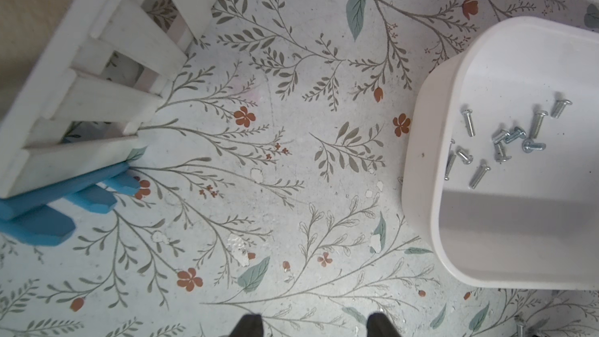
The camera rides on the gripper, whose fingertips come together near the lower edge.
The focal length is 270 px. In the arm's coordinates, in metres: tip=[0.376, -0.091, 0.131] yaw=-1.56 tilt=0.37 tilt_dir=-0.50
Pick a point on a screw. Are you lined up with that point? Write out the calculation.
Screw: at (540, 114)
Spot straight below the gripper: (291, 219)
Offset right in the image ~ 0.219 m
Offset up in the image ~ 0.079 m
Image right, in the arm's axes = (cos(yaw), sin(yaw)) = (cos(-1.56), sin(-1.56)) = (0.011, -1.000)
Image up, in the arm's axes = (-sin(yaw), cos(yaw)) = (1.000, 0.011)
Move = offset right * image right + offset up * image up = 0.219 * (0.011, -1.000) + 0.079 * (1.000, 0.011) = (0.081, -0.218) m
Target = tip + move = (0.376, -0.091) + (0.081, -0.218) = (0.457, -0.309) m
Length of the move = sqrt(0.081**2 + (-0.218)**2) = 0.233 m
Lined up (within 0.02 m)? 0.233 >= 0.02, so no
